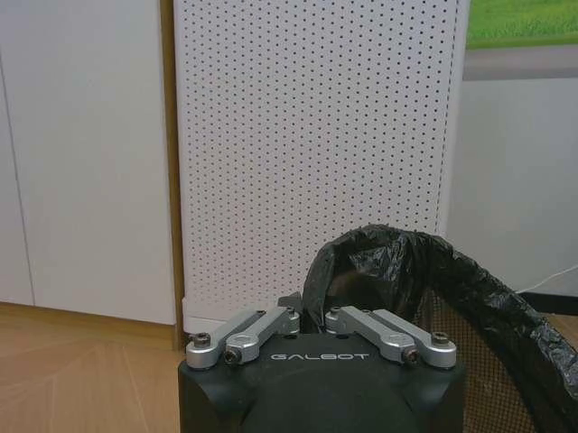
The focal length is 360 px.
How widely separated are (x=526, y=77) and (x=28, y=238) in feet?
4.548

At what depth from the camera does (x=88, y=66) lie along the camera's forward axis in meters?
0.745

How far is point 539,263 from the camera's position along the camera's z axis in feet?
3.500

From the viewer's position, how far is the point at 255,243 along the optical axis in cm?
74.4

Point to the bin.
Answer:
(434, 299)

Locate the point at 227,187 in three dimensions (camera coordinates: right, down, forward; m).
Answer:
(-0.131, -0.071, 0.736)

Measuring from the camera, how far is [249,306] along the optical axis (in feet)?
2.547

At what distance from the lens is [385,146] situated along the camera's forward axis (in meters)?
0.645

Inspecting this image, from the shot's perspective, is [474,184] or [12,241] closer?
[12,241]

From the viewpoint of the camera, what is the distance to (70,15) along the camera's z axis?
733 mm

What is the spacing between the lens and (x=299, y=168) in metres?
0.691

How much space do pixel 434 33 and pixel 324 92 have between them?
205 millimetres

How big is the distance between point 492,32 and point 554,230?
0.599 metres

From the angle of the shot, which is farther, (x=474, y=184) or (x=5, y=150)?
(x=474, y=184)

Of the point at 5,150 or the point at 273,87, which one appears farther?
the point at 5,150

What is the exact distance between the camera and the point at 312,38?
0.640 meters

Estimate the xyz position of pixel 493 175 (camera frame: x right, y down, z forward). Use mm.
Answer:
(603, -137, 1053)

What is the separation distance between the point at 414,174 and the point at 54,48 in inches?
31.13
